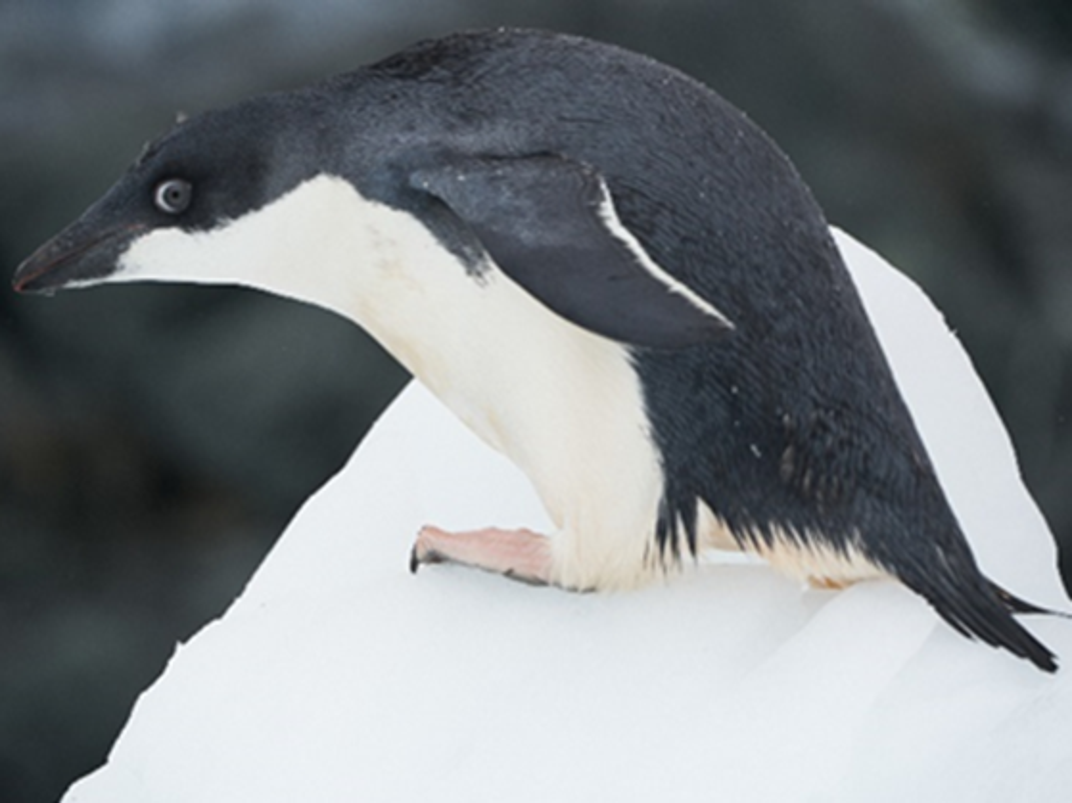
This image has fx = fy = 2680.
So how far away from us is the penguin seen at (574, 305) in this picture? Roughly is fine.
about 51 inches
